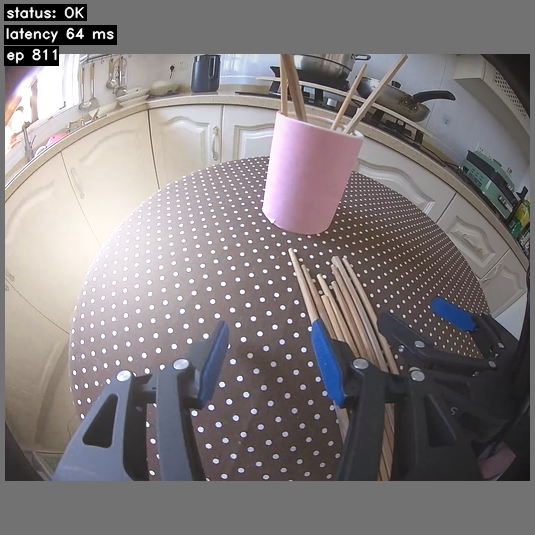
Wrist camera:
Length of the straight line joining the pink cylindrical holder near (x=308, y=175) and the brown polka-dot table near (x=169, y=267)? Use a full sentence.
The actual distance between the pink cylindrical holder near (x=308, y=175) and the brown polka-dot table near (x=169, y=267) is close to 0.140 m.
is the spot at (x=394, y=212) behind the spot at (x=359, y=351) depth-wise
yep
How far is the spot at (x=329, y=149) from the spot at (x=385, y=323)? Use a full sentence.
The straight-line distance between the spot at (x=329, y=149) and the spot at (x=385, y=323) is 0.129 m.
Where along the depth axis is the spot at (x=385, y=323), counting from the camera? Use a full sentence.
The camera depth at the spot at (x=385, y=323) is 0.107 m.
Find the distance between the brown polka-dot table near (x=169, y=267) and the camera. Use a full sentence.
In camera coordinates, the brown polka-dot table near (x=169, y=267) has a depth of 0.158 m.
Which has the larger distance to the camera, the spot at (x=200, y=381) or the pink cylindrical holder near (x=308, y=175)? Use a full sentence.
Between the spot at (x=200, y=381) and the pink cylindrical holder near (x=308, y=175), the object deeper in the scene is the pink cylindrical holder near (x=308, y=175).
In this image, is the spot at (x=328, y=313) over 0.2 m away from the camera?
nope
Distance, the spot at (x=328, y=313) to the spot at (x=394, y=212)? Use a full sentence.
As the crow flies, the spot at (x=328, y=313) to the spot at (x=394, y=212) is 0.256 m.
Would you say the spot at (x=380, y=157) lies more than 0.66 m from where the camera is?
nope
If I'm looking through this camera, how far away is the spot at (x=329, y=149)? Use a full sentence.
Measured from the camera, the spot at (x=329, y=149) is 0.128 m away.
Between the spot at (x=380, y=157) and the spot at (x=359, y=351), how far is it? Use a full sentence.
Going straight from the spot at (x=359, y=351) to the spot at (x=380, y=157) covers 0.574 m.
